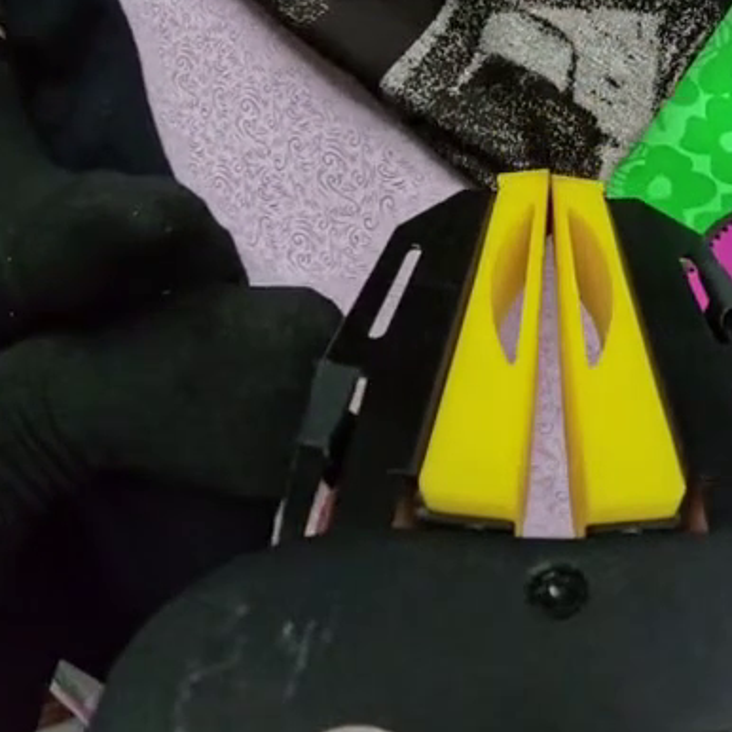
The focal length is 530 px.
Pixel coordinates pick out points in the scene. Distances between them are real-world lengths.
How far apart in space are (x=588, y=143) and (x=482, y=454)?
0.143 m

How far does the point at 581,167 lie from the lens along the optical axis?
17.1cm

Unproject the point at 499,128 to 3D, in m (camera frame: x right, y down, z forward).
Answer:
(0.047, -0.087, 0.179)

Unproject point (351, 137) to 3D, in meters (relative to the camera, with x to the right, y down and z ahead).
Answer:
(-0.010, -0.098, 0.223)

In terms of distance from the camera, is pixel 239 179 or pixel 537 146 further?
pixel 239 179

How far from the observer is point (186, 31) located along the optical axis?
25.1cm

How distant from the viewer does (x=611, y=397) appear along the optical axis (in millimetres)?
72

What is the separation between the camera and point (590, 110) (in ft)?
0.522

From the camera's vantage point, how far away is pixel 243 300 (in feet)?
0.822

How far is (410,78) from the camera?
0.189 meters

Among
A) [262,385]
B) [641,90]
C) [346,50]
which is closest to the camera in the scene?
[641,90]

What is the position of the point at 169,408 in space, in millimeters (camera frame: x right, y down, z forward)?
(-89, 23, 250)

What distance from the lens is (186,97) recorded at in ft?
0.865

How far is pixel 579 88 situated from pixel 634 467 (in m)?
0.150

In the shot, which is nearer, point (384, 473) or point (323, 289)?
point (384, 473)

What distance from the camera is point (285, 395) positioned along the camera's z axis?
0.828ft

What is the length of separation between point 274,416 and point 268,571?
0.196 meters

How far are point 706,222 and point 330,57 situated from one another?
0.572 ft

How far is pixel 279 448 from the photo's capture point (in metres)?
0.262

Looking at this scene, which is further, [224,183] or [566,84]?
[224,183]

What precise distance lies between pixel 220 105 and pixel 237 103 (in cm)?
1.2

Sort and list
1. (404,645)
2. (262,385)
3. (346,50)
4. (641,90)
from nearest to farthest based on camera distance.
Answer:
1. (404,645)
2. (641,90)
3. (346,50)
4. (262,385)

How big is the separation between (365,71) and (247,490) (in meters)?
0.204
